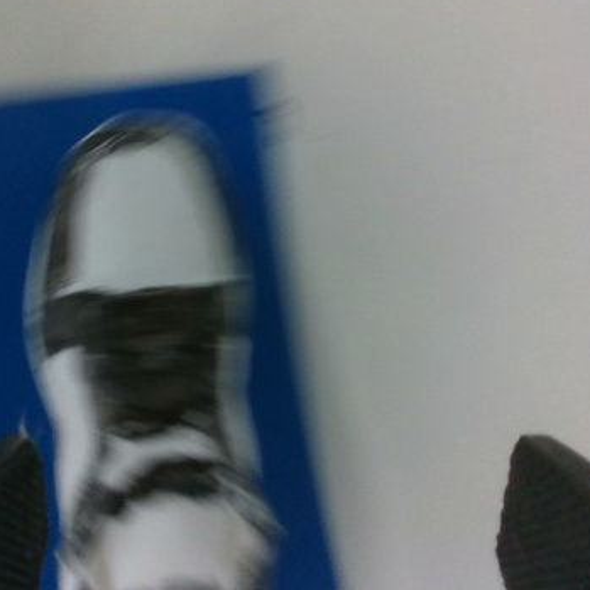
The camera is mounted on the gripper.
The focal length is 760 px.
Prompt: In this picture, the shoe seen at (x=146, y=320) is left of the gripper or right?
Response: left

Prompt: how far ahead of the gripper tips is the shoe seen at (x=146, y=320) along its axis
In millimeters, please.
Response: 58

